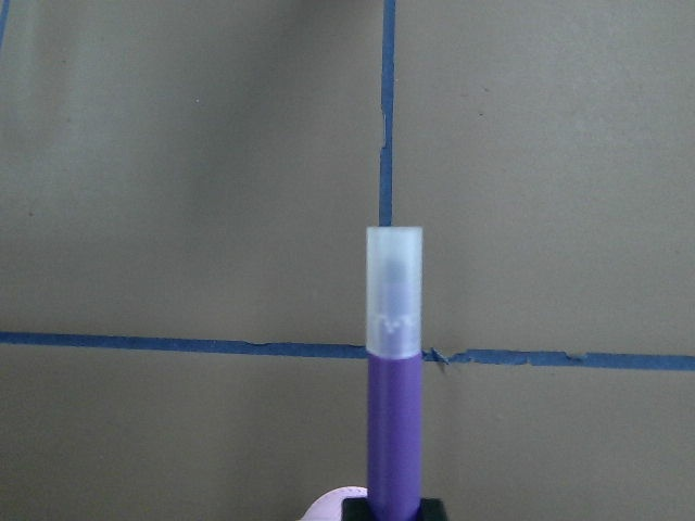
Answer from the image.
1. Checking: how far is the spot at (462,215) from my camera right now, in centimetres? Format: JSON
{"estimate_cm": 38.1}
2. What distance separates the spot at (242,497) from the camera, in centimetres? Format: JSON
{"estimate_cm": 36.7}
3. does the spot at (158,134) exceed 90 cm in distance from the camera
Format: JSON
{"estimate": false}
4. How far into the scene is the spot at (278,30), counting from the camera, in centimetres? Format: JSON
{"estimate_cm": 44.7}
5. Find the distance between the spot at (54,456) and the spot at (242,497). Report lengths in centimetres. Format: JSON
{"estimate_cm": 16.3}
6. What's the distance to the spot at (40,77) from the camera position, in centimetres? Format: JSON
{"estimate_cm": 48.8}
7. Estimate how far from the lens the spot at (54,456) is. Report lengths in centimetres. Format: JSON
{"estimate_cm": 40.2}
